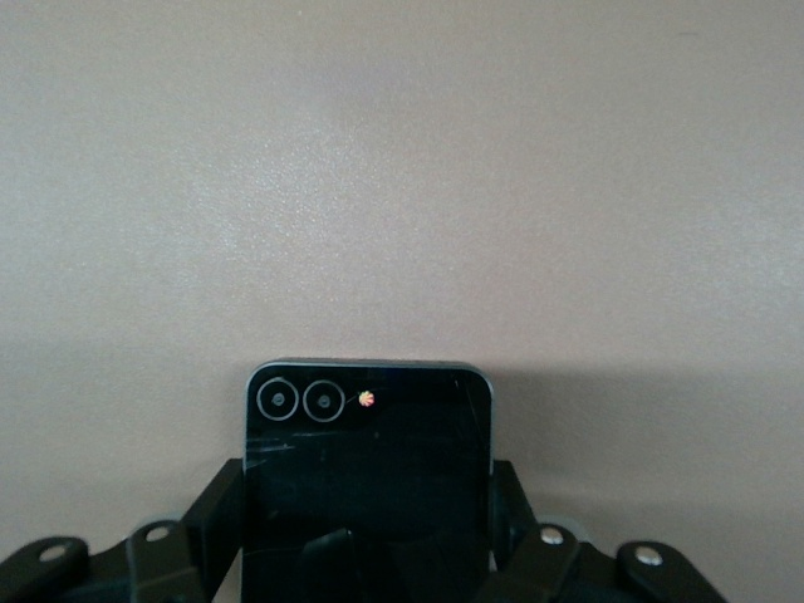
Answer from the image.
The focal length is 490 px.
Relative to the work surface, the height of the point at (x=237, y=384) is 0.00 m.
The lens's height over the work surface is 0.16 m.
